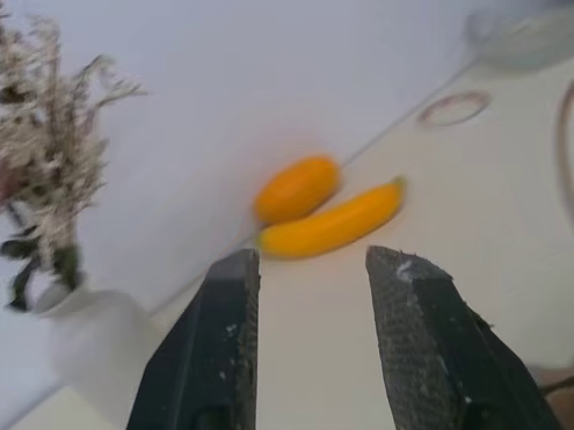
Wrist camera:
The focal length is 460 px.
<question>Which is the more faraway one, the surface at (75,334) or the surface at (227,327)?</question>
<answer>surface at (75,334)</answer>
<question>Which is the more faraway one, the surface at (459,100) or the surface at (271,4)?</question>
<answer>surface at (459,100)</answer>
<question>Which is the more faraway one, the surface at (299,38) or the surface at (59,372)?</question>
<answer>surface at (299,38)</answer>
